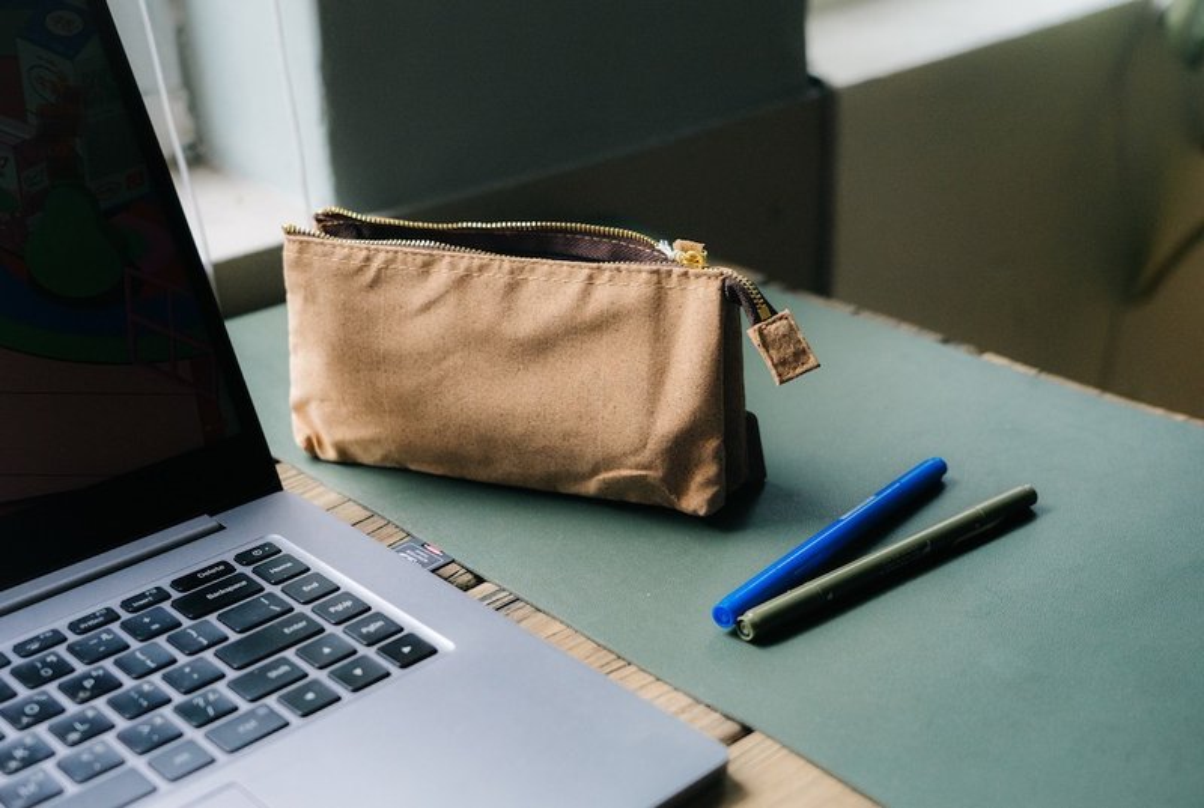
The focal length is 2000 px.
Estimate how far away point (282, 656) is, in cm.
68.4
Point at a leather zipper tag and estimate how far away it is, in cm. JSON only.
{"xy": [783, 346], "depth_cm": 77.2}
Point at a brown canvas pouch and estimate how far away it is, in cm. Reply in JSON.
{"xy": [529, 358], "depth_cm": 81.4}
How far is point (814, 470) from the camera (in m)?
0.852
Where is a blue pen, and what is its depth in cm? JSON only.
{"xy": [828, 542], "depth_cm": 77.4}
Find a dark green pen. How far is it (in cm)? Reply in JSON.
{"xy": [881, 564], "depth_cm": 75.8}
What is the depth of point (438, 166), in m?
1.066
